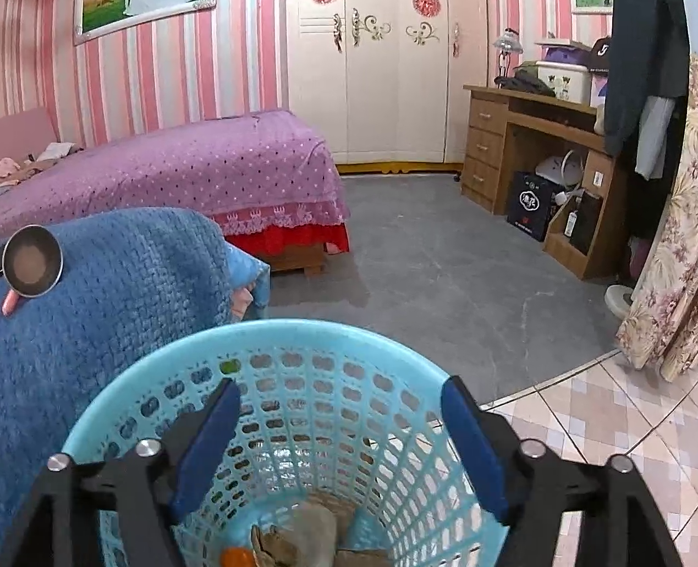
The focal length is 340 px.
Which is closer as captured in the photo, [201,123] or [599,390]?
[599,390]

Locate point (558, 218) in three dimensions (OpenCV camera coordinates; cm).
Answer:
(101.7, -31.8, 140.4)

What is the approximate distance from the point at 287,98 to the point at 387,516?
2.552m

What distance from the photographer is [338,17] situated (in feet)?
5.912

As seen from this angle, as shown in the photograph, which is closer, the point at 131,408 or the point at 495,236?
the point at 131,408

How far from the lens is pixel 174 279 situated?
0.351m

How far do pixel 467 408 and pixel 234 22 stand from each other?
3.126 meters

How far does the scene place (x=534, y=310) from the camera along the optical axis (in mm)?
1075

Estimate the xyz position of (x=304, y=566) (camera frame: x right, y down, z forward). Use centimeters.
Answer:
(-4.0, 26.7, 23.5)

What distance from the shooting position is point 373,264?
4.361 ft

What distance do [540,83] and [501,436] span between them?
205.1 cm

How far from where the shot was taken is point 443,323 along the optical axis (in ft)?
3.375

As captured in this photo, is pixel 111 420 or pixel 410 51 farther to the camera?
pixel 410 51

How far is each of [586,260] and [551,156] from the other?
0.755 metres

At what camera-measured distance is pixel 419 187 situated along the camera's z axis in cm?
222.3

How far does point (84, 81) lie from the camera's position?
6.210 ft

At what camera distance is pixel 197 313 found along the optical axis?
364 millimetres

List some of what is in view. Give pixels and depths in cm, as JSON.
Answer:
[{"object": "pale crumpled bag", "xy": [319, 534], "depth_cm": 26.2}, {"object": "small orange fruit", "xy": [236, 562], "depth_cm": 24.0}, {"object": "purple cover", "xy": [206, 176], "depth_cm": 91.5}]
